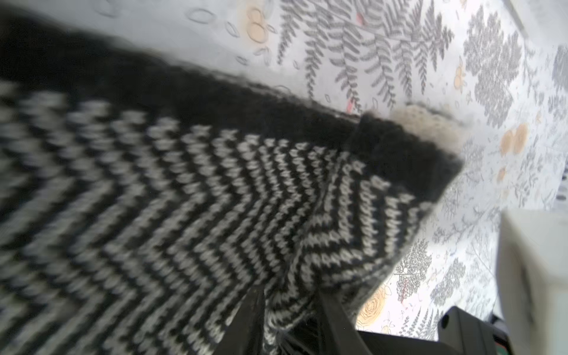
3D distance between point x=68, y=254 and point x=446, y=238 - 293 mm
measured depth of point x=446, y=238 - 216 mm
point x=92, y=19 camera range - 68 mm
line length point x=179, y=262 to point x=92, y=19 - 91 mm
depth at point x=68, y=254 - 73 mm
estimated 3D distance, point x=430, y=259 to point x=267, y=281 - 188 mm
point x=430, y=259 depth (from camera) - 209 mm
